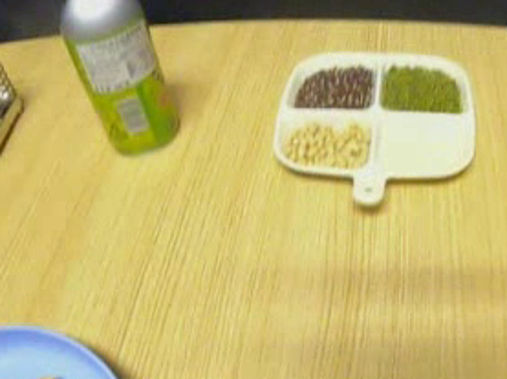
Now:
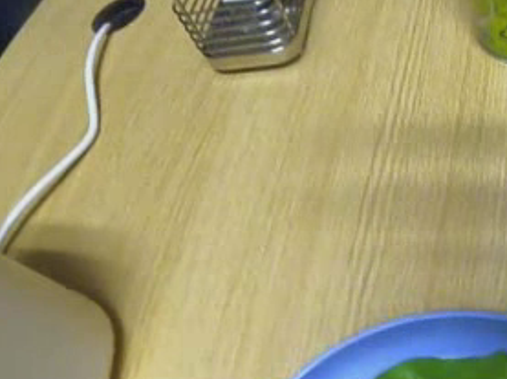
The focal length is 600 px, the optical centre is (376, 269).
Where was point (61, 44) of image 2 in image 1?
out of view
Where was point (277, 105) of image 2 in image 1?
out of view
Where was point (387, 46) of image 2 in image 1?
[52, 147]
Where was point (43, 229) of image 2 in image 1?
out of view
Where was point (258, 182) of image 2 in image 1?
out of view
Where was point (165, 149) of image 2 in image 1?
out of view
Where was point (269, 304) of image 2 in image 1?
out of view
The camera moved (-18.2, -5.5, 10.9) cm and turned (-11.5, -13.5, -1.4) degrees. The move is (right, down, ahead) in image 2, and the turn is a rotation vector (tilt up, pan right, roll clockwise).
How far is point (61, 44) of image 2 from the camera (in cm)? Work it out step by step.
In image 1: out of view, so can't triangulate
Depth by eye ≈ 48.5 cm
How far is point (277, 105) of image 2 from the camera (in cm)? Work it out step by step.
In image 1: out of view, so can't triangulate
Depth by eye ≈ 38.8 cm
